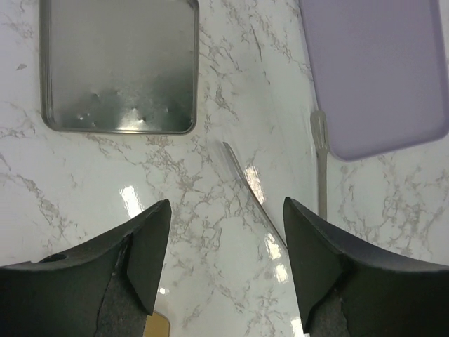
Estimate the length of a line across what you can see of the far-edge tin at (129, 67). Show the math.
Actual size ~ 19.2 cm
Endpoints: (40, 67), (198, 67)
Size in pixels = 198 - 40 = 158 px
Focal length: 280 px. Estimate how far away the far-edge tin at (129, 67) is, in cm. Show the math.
Depth = focal length * actual size / size in pixels = 280 * 19.2 / 158 = 34.0 cm
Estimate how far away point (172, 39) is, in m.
0.356
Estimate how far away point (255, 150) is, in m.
0.386
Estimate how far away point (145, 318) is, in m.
0.104
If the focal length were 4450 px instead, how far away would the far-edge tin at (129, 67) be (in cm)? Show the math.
Depth = focal length * actual size / size in pixels = 4450 * 19.2 / 158 = 540.8 cm
